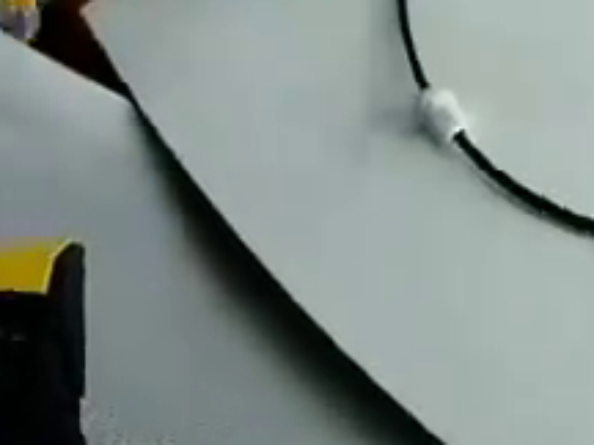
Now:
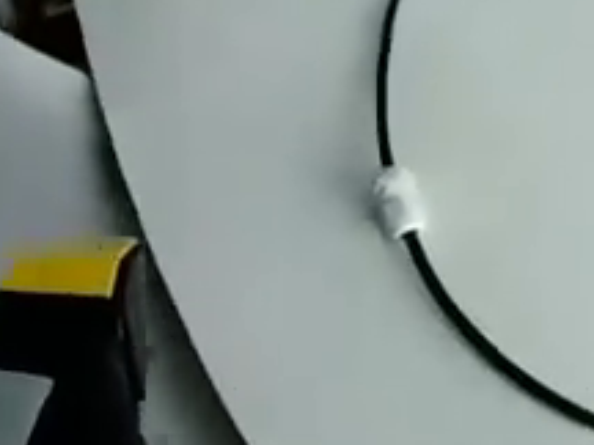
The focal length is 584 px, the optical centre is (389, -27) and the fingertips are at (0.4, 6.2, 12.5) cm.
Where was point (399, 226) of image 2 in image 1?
[448, 131]
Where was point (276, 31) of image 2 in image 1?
[301, 28]
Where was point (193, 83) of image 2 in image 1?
[233, 83]
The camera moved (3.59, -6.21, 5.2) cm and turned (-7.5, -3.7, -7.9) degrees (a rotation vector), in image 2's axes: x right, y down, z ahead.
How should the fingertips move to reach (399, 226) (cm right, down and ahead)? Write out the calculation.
Same point in image 1: (448, 131)
Lens distortion: large, but it mostly cancels out here
Corrected for the turn = (448, 131) rotated by (7.5, 3.7, 7.9) degrees = (467, 61)
Parallax in y = 61 − 226 = -165 px
Pixels from centre = 61 − (-27) = 88 px
Depth = (focal length × move down − pixels from centre × move ahead) ÷ parallax = (584 × (-6.21) − 88 × 5.2) ÷ (-165) = (-3626.64 − 457.6) ÷ (-165) = -4084.24 ÷ (-165) = 24.8 cm
Right of the camera ≈ 0.4 cm
Down from the camera ≈ 11.5 cm
From the fingertips = (right, down, depth) − fingertips = (0.4, 11.5, 24.8) − (0.4, 6.2, 12.5) = (0.0, 5.3, 12.3) cm
Between the fingers? no
